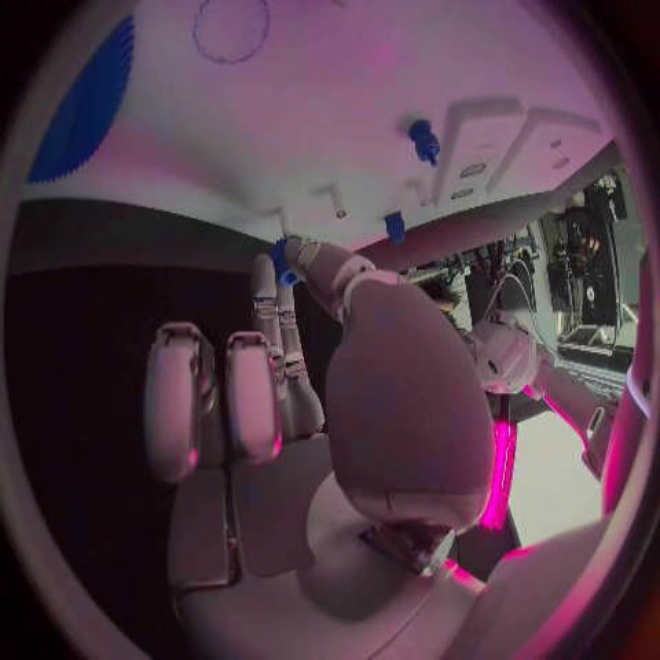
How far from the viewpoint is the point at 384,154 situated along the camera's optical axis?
0.10 meters

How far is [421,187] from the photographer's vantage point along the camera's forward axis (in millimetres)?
140

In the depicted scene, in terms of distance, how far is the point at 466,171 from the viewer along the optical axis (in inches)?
4.16

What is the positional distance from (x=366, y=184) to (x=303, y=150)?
6.4cm

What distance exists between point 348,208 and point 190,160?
0.428 feet

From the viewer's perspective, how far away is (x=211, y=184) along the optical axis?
82mm

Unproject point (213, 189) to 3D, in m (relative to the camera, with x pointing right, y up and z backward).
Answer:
(-0.066, 0.067, -0.086)

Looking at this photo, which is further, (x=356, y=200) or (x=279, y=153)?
(x=356, y=200)

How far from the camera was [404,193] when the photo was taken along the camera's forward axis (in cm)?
14.7

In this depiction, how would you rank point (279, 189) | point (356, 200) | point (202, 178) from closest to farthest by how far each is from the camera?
point (202, 178) < point (279, 189) < point (356, 200)

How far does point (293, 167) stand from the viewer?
0.10m

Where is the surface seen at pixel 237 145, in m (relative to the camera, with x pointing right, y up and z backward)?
(-0.043, 0.072, -0.067)

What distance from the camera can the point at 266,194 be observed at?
109 millimetres

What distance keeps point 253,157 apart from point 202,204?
4.3cm

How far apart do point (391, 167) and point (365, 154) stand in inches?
1.10

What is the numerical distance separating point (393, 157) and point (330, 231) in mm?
101

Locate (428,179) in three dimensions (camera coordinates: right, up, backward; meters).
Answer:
(0.091, 0.106, -0.128)

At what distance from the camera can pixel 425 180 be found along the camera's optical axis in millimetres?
130

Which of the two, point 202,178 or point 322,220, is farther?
point 322,220

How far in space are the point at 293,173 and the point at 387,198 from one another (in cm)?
9.6

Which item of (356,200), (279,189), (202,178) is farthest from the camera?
(356,200)

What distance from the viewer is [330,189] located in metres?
0.12
